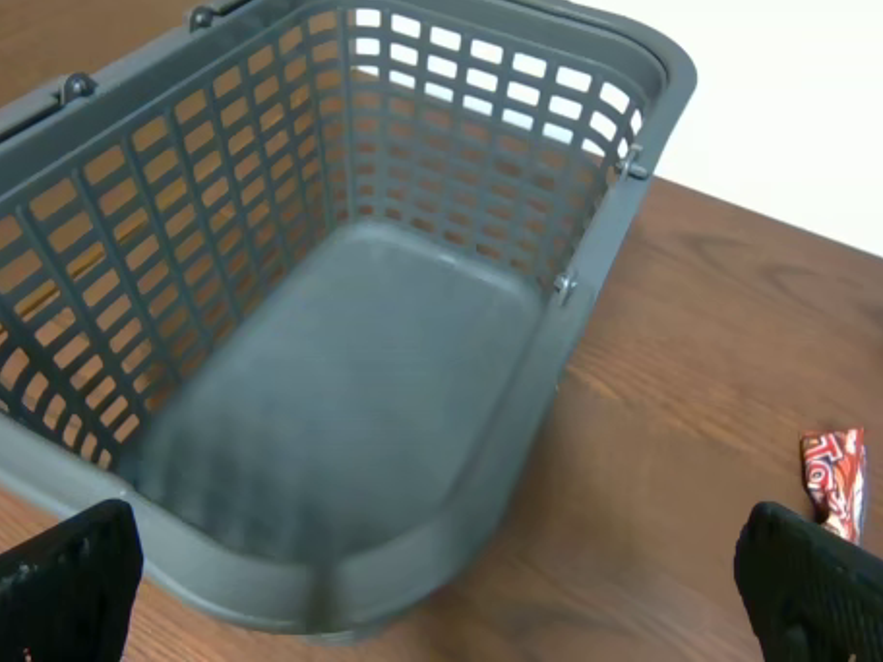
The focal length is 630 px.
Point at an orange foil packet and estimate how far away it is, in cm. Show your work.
Location: (831, 450)
Opposite edges: (809, 490), (864, 484)
Span in pixels = √((864 - 809)² + (490 - 484)²) = 55 px
True span ≈ 4.2 cm
Depth = focal length × true span / span in pixels = 630 × 4.2 / 55 = 48.1 cm
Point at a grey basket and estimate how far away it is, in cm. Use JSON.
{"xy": [212, 291], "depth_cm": 49.9}
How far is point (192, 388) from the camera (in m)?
0.505
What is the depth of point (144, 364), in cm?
45.1
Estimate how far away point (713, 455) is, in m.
0.525
